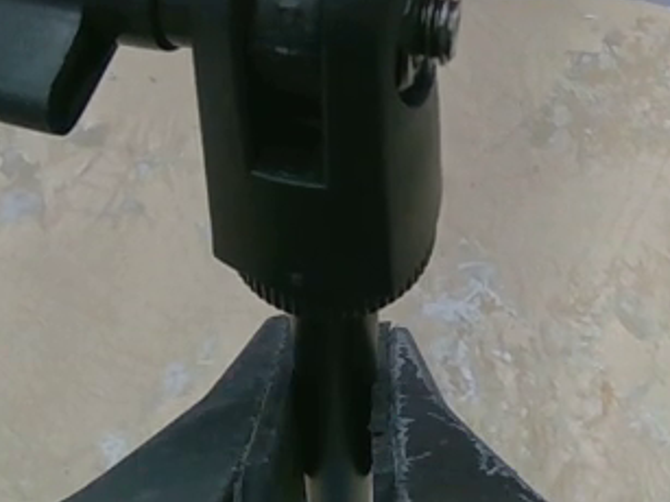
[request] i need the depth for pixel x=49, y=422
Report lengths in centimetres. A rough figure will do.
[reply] approximately 38 cm
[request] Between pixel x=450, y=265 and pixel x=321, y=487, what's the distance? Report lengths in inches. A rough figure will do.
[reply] approximately 12 in
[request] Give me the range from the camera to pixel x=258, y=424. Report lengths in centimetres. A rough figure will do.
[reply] approximately 10 cm
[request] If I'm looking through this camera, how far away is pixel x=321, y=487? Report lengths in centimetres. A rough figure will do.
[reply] approximately 12 cm
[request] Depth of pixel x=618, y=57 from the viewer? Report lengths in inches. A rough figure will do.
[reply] approximately 19 in
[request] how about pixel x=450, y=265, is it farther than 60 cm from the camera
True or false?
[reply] false
